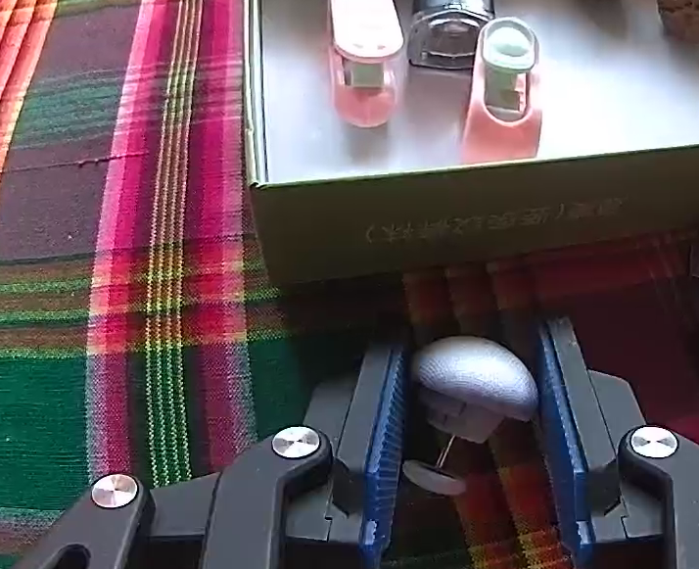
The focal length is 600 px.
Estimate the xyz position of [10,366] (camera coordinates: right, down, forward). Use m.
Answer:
(-0.082, 0.023, 0.128)

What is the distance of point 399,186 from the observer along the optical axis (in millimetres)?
108

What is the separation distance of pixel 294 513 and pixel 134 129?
12.4 cm

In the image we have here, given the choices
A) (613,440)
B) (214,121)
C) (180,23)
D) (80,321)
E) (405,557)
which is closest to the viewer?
(613,440)

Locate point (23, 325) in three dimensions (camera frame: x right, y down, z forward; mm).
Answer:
(-80, 13, 133)

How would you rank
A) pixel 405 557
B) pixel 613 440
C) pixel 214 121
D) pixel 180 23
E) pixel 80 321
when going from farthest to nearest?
pixel 180 23
pixel 214 121
pixel 80 321
pixel 405 557
pixel 613 440

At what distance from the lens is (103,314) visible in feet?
0.44

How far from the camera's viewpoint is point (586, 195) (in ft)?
0.39

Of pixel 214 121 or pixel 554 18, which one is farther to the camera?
pixel 554 18

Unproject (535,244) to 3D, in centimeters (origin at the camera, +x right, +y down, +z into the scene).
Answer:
(4.3, -0.9, 13.5)

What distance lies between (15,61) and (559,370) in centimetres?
19.5

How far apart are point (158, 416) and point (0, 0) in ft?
0.60

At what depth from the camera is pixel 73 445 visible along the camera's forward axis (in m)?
0.12

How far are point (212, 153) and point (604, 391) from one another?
115 millimetres

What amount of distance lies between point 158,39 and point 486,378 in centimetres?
15.2

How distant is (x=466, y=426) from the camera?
10.8 cm

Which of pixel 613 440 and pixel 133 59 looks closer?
pixel 613 440

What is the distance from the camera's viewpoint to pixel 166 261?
0.14m

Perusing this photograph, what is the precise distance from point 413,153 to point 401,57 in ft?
0.13

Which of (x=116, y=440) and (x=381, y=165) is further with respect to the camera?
(x=381, y=165)

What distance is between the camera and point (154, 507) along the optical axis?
0.08 metres

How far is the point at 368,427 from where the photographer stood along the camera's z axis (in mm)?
89

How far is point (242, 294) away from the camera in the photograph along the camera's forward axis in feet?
0.45
